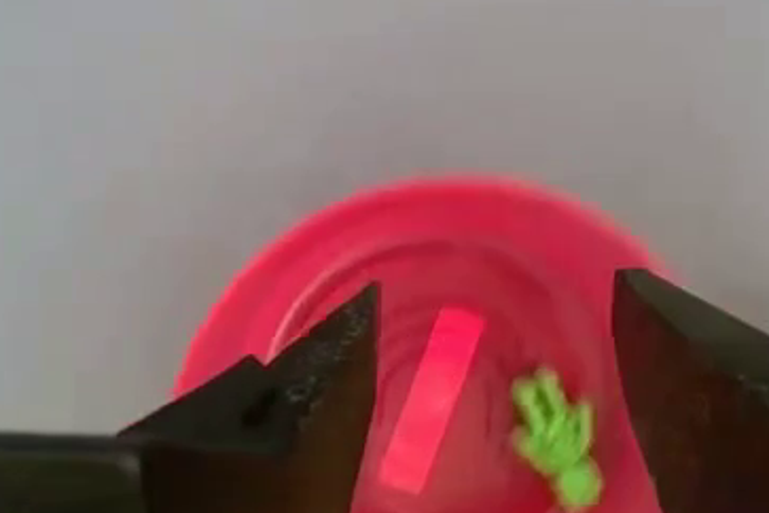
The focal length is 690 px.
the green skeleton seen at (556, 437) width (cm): 2.0
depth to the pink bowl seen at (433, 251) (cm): 17.5
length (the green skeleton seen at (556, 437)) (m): 0.035
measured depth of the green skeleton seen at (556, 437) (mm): 171
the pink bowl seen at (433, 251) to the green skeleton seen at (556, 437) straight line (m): 0.056
